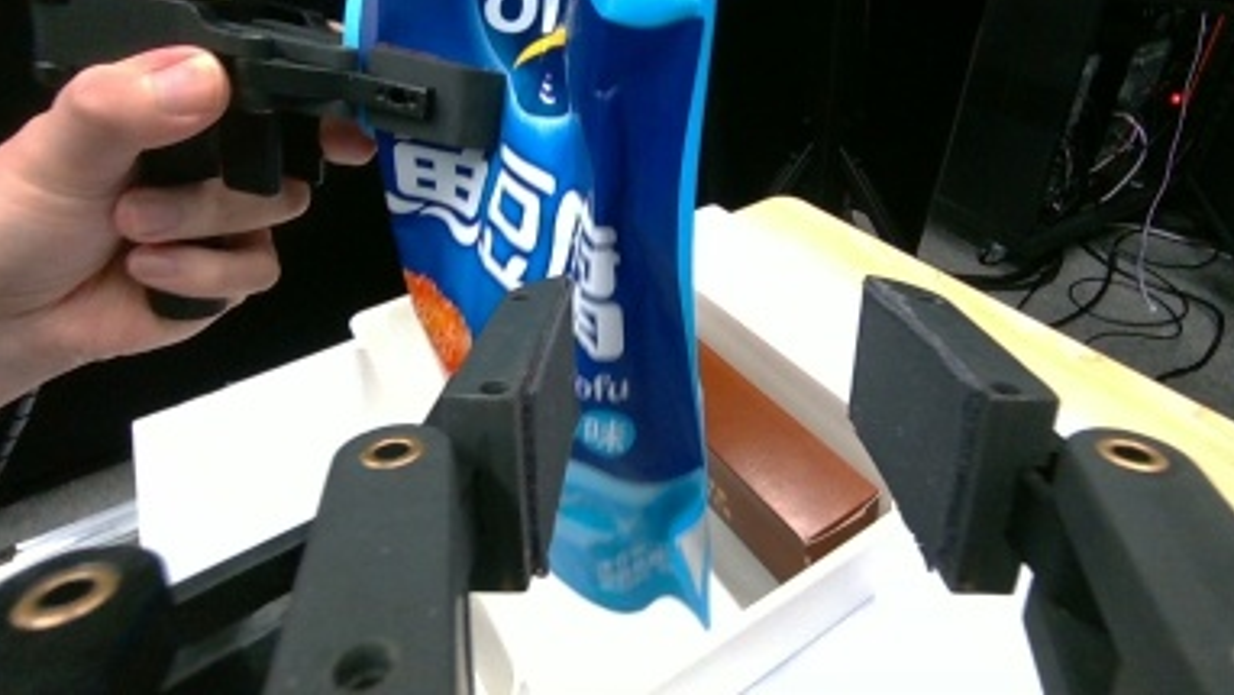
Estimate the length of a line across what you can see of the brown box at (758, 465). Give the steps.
Actual size ≈ 6.4 cm
Opposite edges: (719, 512), (796, 421)
Size in pixels = √((796 − 719)² + (512 − 421)²) = 119 px
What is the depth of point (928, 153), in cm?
144.5
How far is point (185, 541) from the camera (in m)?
0.401
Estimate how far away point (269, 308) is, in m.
1.265
